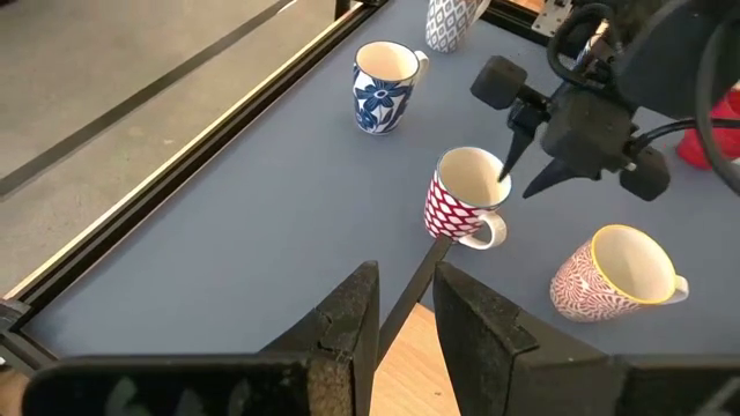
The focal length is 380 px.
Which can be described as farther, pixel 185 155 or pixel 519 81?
pixel 185 155

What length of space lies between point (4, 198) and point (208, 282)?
1.540 m

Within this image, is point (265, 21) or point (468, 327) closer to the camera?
point (468, 327)

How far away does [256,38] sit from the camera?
201.9 centimetres

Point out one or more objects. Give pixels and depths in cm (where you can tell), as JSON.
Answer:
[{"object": "orange-patterned mug", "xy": [616, 274]}, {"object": "red-and-white patterned coffee mug", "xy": [459, 199], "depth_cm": 38.9}]

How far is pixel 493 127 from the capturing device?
603 mm

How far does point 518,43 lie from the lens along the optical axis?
737 millimetres

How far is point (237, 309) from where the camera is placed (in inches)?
16.26

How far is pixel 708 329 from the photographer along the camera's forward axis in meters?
0.459

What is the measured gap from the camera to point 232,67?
74.06 inches

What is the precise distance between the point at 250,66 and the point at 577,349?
6.883 feet

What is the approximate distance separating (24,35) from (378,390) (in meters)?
2.509

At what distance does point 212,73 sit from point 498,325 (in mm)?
2081

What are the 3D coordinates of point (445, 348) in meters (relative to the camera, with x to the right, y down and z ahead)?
(0.018, 0.034, 0.093)

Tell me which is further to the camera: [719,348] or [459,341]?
[719,348]

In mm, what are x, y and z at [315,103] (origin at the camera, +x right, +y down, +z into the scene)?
(-91, -169, 585)

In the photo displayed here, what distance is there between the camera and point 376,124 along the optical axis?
0.543m

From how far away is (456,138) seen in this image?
0.582m
